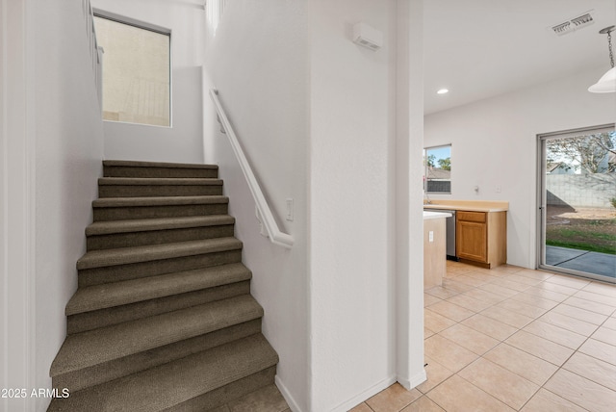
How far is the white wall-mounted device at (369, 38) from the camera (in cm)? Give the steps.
Edges: (352, 30), (383, 42)
Actual span ≈ 17.3 cm
Span in the image = √((383 - 352)² + (42 - 30)²) = 33 px
Focal length ≈ 270 px
Depth = focal length · actual span / span in the image = 270 · 17.3 / 33 = 141.5 cm
